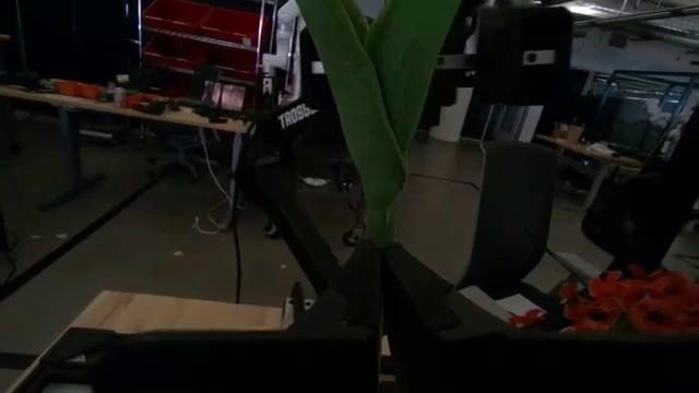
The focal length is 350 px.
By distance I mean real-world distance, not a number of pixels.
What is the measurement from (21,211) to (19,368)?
147.1cm

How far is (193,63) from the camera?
3.40 metres

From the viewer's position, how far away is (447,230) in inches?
125.59

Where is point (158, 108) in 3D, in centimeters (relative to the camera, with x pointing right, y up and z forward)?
(-127.3, 60.0, 231.6)

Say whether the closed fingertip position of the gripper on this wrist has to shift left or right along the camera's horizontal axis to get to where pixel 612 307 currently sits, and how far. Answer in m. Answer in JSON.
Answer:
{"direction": "right", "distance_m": 0.201}

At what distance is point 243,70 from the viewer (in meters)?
3.45

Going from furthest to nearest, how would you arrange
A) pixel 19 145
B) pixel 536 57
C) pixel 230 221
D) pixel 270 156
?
pixel 19 145 > pixel 230 221 > pixel 270 156 > pixel 536 57

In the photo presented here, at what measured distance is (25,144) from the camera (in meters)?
3.36

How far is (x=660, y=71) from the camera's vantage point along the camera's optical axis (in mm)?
4522

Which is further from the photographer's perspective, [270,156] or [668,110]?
[668,110]

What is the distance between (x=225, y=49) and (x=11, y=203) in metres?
2.11

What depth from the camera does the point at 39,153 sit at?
3.23m

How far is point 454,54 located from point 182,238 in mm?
2520

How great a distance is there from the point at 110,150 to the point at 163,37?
4.225 ft

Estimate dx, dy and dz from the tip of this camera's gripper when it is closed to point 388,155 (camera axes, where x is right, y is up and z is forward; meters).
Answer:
(0.000, 0.031, -0.014)

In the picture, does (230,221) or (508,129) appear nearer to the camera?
(230,221)

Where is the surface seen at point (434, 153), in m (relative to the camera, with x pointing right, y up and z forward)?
(1.213, 0.680, 5.208)

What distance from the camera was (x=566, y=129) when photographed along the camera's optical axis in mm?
4719

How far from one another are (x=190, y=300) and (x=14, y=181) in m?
3.10

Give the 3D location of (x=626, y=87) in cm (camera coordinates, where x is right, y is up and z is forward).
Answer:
(365.1, 148.5, 464.4)

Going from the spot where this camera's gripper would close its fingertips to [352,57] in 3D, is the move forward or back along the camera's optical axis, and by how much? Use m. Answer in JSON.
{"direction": "back", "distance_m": 0.020}

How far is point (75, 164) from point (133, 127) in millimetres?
1104

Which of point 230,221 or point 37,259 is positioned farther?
point 230,221

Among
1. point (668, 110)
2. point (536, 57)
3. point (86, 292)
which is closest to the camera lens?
point (536, 57)

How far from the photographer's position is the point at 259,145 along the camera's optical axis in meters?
0.54

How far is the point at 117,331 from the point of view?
1.724ft

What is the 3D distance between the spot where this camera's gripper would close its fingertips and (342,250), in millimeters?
2490
